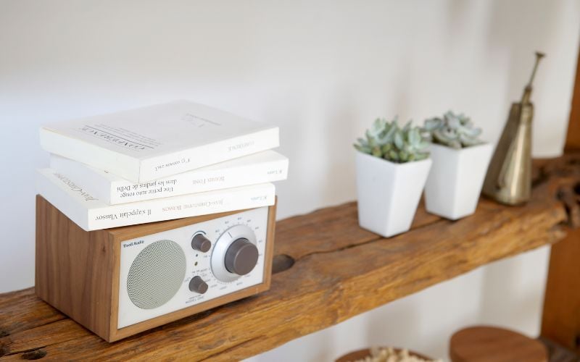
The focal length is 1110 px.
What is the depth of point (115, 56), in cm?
144.2
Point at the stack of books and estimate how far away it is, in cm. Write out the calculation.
Location: (159, 166)
Edge pixels: (39, 172), (287, 159)
Size in the image = √((287 - 39)² + (172 - 159)²) = 248 px
Real size ≈ 27.0 cm
Distance = focal length · real size / size in the image = 1110 · 27.0 / 248 = 120.8 cm
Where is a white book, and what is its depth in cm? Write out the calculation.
Location: (145, 210)
Edge pixels: (38, 192), (273, 203)
Size in the image = √((273 - 38)² + (203 - 192)²) = 235 px
Real size ≈ 25.3 cm
Distance = focal length · real size / size in the image = 1110 · 25.3 / 235 = 119.5 cm
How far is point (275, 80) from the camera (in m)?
1.635
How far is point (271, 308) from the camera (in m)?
1.314
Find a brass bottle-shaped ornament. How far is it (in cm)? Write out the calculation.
Location: (513, 153)
Edge pixels: (503, 203), (536, 52)
Size in the image = √((536 - 503)² + (203 - 52)²) = 155 px
Real size ≈ 23.4 cm
Distance = focal length · real size / size in the image = 1110 · 23.4 / 155 = 167.6 cm
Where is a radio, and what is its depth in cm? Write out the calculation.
Location: (151, 267)
Edge pixels: (35, 278), (270, 256)
Size in the image = √((270 - 35)² + (278 - 256)²) = 236 px
Real size ≈ 26.1 cm
Distance = focal length · real size / size in the image = 1110 · 26.1 / 236 = 122.8 cm
